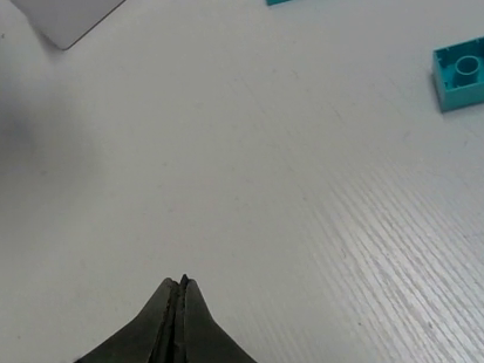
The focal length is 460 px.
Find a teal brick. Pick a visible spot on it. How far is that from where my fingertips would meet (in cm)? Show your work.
Where the fingertips would meet: at (180, 290), depth: about 14.9 cm
Teal brick: at (469, 73), depth: about 26.6 cm
Ahead = object depth - fingertip depth = 26.6 - 14.9 = 11.7 cm
Right of the fingertips: about 16.4 cm
Down from the fingertips: about -11.4 cm
Total distance = sqrt(ahead^2 + right^2 + down^2) = sqrt(11.7^2 + 16.4^2 + (-11.4)^2) = 23.1 cm
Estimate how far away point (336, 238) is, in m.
0.291
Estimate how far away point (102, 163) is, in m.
0.387
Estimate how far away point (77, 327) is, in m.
0.347
